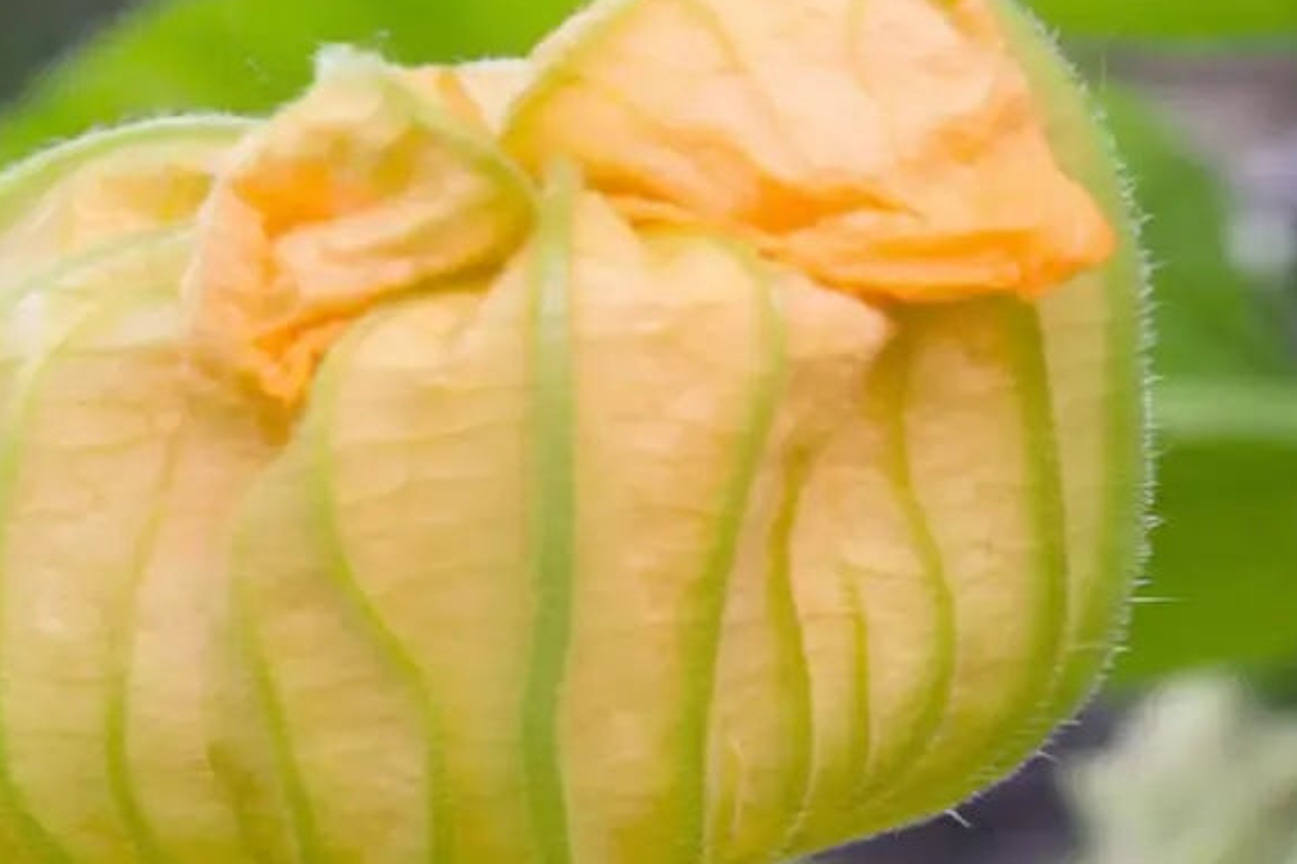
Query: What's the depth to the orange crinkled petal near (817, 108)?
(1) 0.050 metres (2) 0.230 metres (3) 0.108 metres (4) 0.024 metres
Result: 2
